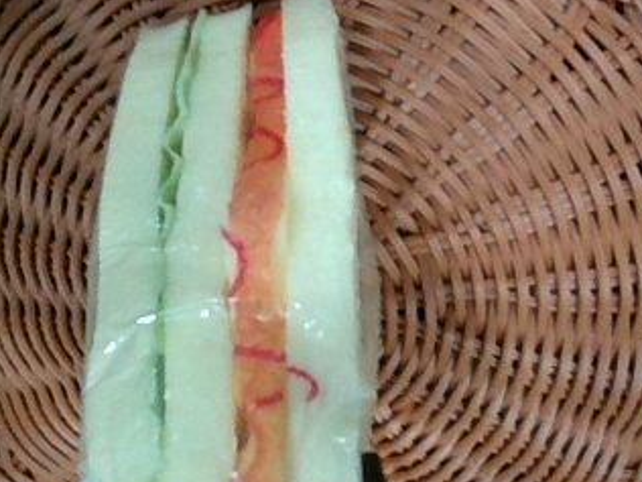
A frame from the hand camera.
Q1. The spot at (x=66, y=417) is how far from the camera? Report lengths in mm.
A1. 235

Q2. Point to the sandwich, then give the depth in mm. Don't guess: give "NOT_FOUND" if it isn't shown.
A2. (x=234, y=299), 140 mm

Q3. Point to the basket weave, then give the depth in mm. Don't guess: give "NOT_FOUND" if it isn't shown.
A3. (x=610, y=200), 190 mm

